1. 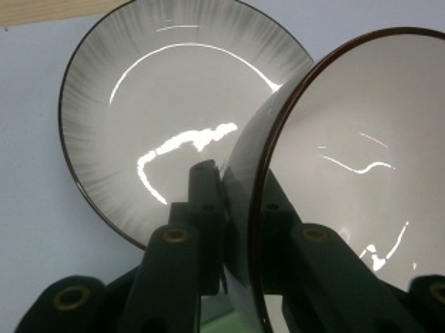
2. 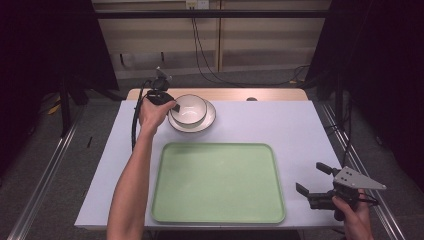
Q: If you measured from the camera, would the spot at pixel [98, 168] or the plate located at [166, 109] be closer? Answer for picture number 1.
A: the spot at pixel [98, 168]
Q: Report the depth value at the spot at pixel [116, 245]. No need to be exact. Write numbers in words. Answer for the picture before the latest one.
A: eighteen centimetres
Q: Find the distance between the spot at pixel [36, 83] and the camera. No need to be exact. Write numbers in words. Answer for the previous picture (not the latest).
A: nineteen centimetres
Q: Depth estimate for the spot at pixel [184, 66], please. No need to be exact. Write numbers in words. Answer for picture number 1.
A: twenty-one centimetres
